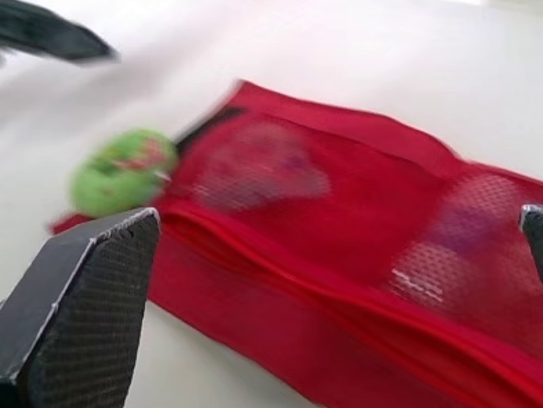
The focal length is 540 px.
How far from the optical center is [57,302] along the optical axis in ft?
0.213

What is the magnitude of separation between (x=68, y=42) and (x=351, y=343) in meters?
0.283

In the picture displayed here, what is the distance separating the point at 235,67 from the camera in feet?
1.415

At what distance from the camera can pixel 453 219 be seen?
0.271 meters

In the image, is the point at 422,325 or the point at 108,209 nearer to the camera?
the point at 422,325

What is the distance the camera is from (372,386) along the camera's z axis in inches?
8.67

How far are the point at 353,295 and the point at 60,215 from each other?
0.190 m

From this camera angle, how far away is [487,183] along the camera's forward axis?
28.3 cm

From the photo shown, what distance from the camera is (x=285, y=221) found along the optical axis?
0.956 feet

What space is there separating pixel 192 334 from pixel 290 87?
0.213 meters

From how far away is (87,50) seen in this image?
1.253 feet

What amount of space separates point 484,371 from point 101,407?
18.3 cm

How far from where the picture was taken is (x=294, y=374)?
0.231m

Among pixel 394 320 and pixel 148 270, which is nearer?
pixel 148 270

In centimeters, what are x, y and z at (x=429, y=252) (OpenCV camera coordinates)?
(7.7, 2.3, 26.0)

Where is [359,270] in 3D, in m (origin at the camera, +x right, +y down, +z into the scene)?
(0.043, 0.032, 0.262)

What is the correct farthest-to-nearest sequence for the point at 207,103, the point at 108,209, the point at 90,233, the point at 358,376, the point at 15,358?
1. the point at 207,103
2. the point at 108,209
3. the point at 358,376
4. the point at 90,233
5. the point at 15,358

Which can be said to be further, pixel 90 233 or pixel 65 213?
pixel 65 213

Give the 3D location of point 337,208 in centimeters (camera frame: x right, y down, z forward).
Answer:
(3.6, 0.2, 29.2)

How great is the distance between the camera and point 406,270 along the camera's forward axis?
25.6cm

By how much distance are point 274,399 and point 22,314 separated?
0.177 metres

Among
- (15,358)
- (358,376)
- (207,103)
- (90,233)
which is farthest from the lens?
(207,103)

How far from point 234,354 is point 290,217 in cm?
8.3
